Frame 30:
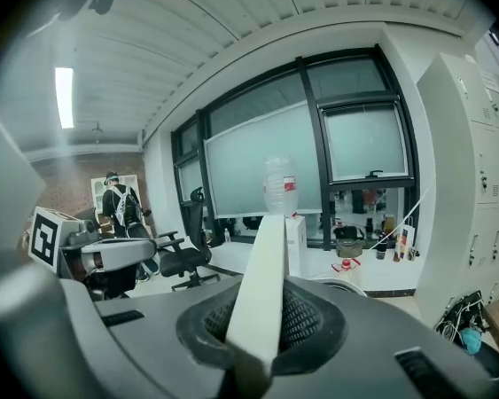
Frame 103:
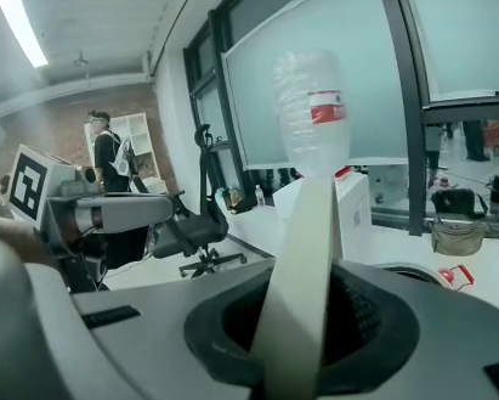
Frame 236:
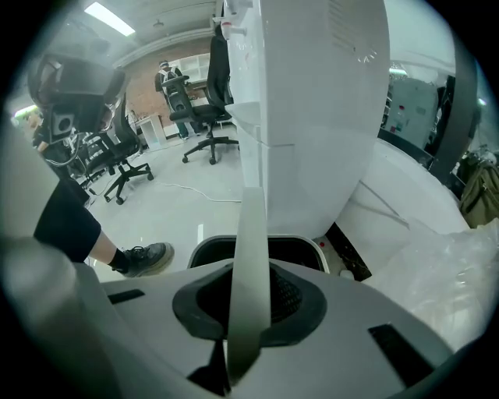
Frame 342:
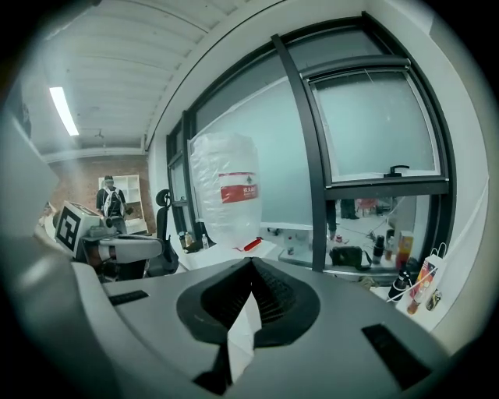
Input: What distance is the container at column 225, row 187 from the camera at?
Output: 0.39m
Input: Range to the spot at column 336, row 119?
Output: 0.57m
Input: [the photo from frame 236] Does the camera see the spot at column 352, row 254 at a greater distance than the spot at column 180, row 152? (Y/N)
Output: N
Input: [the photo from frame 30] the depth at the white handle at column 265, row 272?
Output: 0.08m
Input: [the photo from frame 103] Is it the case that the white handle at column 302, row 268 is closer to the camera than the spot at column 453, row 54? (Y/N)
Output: Y
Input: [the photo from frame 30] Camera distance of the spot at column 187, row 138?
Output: 2.48m
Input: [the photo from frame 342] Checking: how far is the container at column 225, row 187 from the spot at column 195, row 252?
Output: 1.49m
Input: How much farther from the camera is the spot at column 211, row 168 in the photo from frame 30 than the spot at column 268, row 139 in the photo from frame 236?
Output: 1.98m
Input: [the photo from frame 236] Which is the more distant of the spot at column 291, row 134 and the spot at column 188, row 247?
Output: The spot at column 188, row 247
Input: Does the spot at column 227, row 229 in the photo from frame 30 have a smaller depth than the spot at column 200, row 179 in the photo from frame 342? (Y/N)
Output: N
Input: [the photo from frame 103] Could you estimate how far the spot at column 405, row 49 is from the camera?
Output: 0.44m
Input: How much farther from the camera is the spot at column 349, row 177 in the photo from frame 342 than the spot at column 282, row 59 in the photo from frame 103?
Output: 0.12m
